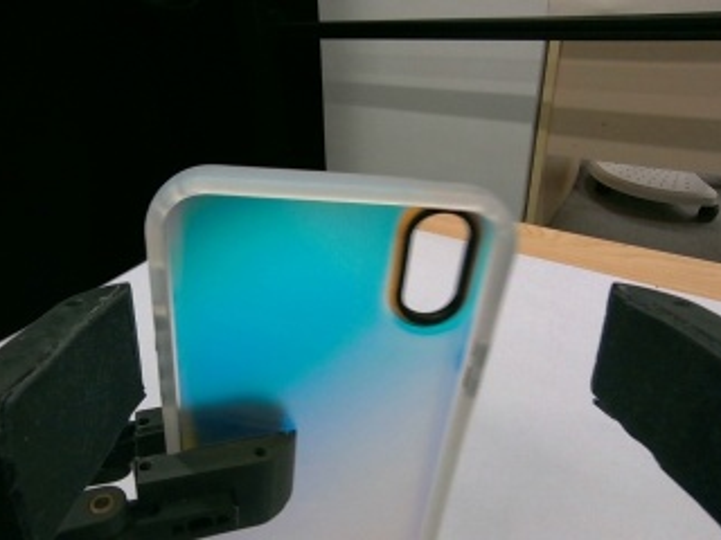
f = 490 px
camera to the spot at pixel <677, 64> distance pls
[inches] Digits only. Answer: 46.8
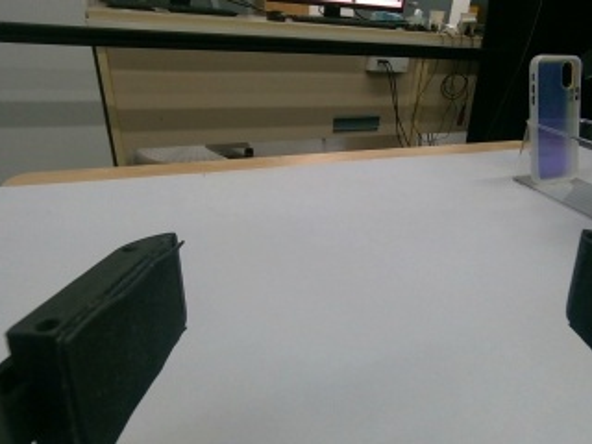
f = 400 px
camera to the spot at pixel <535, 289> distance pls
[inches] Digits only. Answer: 10.8
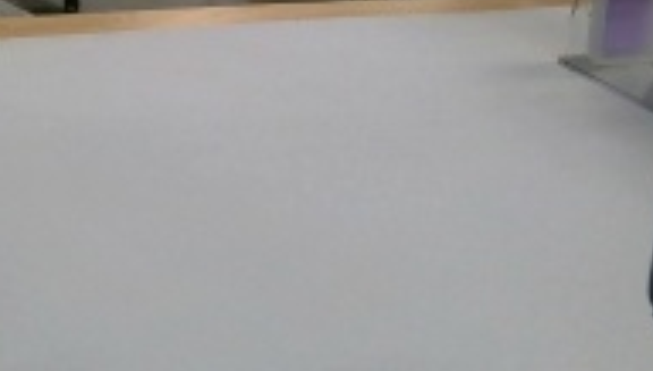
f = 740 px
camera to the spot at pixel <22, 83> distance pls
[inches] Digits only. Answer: 14.6
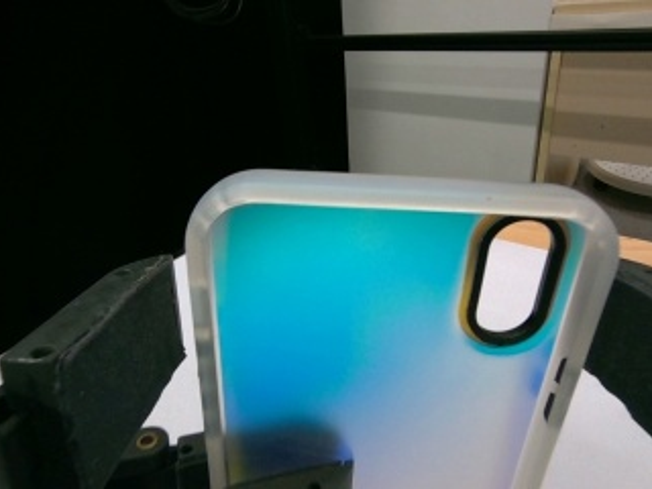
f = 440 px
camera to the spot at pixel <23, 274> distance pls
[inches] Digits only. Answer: 42.5
